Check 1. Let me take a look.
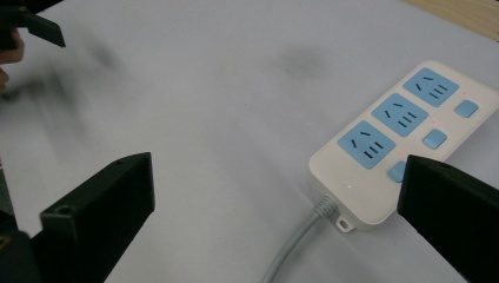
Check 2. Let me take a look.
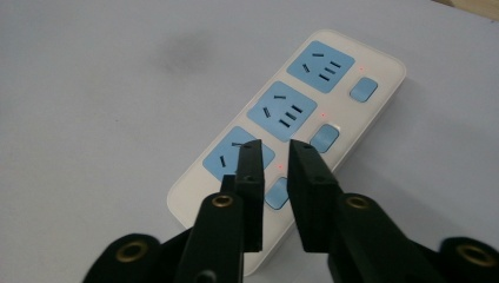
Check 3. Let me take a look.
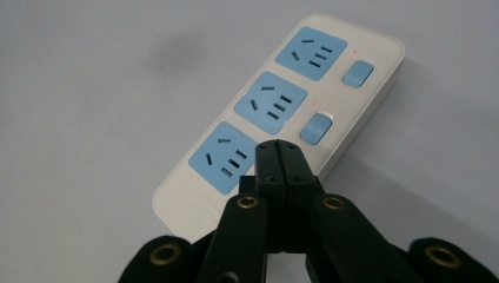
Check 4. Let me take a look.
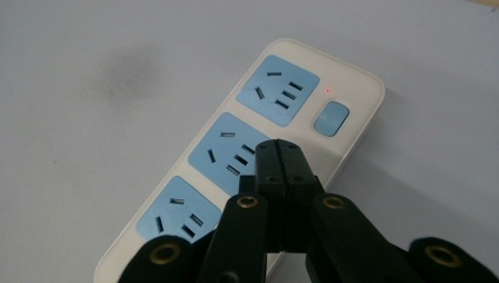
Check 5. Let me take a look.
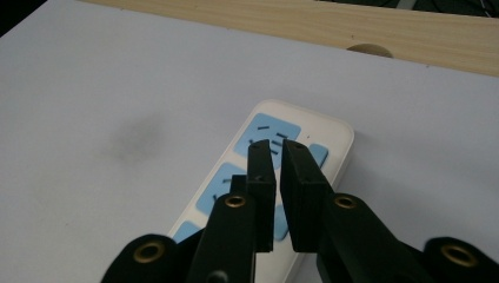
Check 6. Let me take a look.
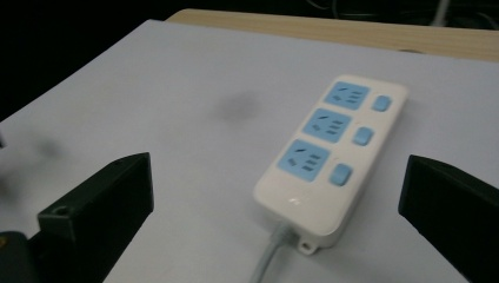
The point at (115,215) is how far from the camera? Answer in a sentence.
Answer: Relative to the camera, the point at (115,215) sits at a depth of 2.8 in.
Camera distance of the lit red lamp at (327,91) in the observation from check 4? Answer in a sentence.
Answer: The lit red lamp at (327,91) in the observation from check 4 is at a depth of 5.1 in.
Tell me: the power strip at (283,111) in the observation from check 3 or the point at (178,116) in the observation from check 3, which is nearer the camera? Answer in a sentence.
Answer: Between the power strip at (283,111) in the observation from check 3 and the point at (178,116) in the observation from check 3, the one closer to the camera is the power strip at (283,111) in the observation from check 3.
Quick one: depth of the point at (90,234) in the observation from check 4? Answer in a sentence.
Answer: The picture puts the point at (90,234) in the observation from check 4 at a depth of 6.4 in.
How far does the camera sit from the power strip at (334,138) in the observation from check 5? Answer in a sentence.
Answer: From the lens, the power strip at (334,138) in the observation from check 5 is about 6.1 in away.
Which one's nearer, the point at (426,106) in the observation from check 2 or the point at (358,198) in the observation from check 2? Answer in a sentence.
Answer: Of the point at (426,106) in the observation from check 2 and the point at (358,198) in the observation from check 2, the camera is closer to the point at (358,198) in the observation from check 2.
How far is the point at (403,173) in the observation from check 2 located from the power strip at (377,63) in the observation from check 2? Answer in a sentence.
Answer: The point at (403,173) in the observation from check 2 and the power strip at (377,63) in the observation from check 2 sit about 2.9 in from each other.
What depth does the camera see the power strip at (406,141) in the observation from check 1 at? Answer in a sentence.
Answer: The power strip at (406,141) in the observation from check 1 is at a depth of 8.0 in.
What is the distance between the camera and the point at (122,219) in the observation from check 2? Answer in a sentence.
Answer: Seen from the camera, the point at (122,219) in the observation from check 2 lies at a depth of 7.3 in.
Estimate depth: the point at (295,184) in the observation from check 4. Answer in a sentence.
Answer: The point at (295,184) in the observation from check 4 sits 2.9 in from the camera.
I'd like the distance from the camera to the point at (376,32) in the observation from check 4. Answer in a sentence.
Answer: From where the picture was taken, the point at (376,32) in the observation from check 4 is about 6.6 in away.
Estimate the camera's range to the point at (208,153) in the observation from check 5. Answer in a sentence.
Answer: The distance from the camera to the point at (208,153) in the observation from check 5 comes out to 8.0 in.
